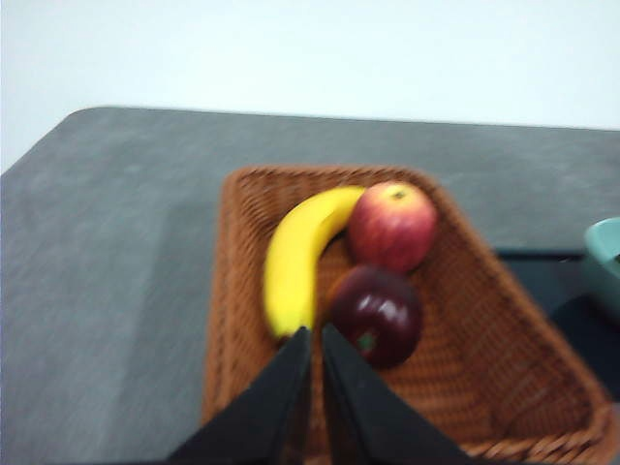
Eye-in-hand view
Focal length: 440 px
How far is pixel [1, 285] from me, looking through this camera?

Approximately 337 millimetres.

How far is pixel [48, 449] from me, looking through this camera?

Approximately 236 millimetres.

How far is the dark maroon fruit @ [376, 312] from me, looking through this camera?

Approximately 259 millimetres.

